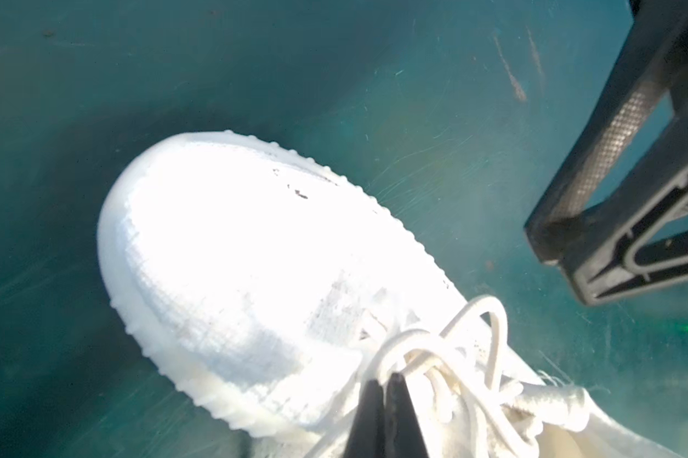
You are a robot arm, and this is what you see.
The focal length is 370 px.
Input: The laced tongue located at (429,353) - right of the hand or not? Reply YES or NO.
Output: YES.
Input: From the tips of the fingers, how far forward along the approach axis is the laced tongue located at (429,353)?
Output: About 16 millimetres.
